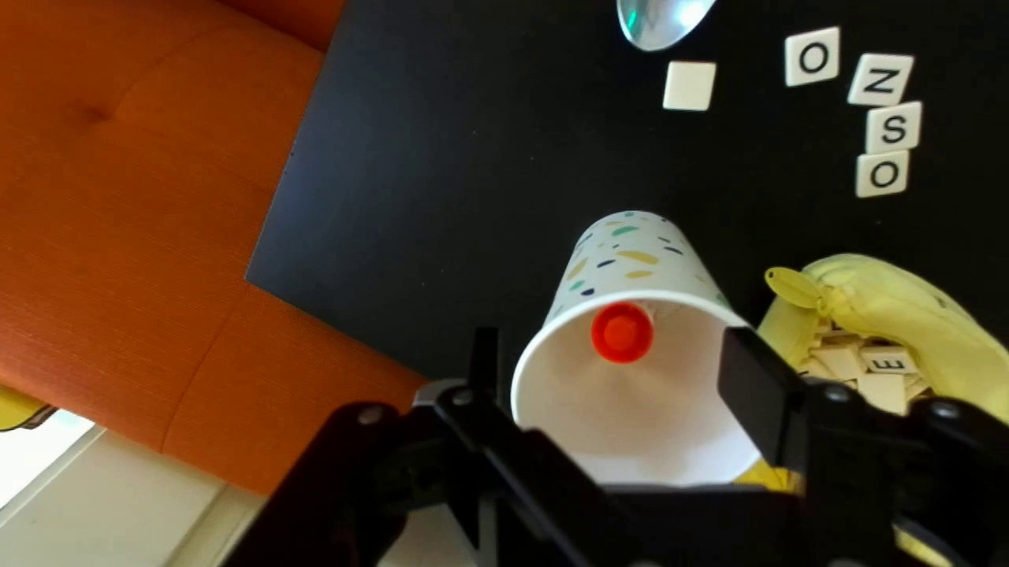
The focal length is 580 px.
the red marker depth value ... 6.8 inches
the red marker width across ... 0.7 inches
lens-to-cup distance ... 9.4 inches
